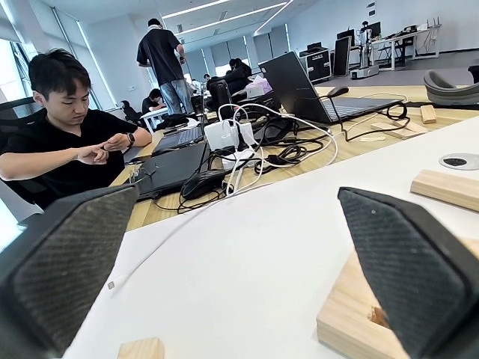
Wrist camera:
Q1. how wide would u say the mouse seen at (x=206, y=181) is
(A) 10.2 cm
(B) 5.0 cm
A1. (B)

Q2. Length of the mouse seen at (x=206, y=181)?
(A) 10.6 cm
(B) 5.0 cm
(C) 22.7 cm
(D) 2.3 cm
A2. (A)

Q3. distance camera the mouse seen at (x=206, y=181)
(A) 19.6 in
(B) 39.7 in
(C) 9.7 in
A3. (A)

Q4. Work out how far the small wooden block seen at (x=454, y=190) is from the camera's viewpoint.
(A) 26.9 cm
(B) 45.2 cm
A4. (A)

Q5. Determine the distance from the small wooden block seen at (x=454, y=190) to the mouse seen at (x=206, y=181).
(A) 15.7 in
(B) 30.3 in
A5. (A)

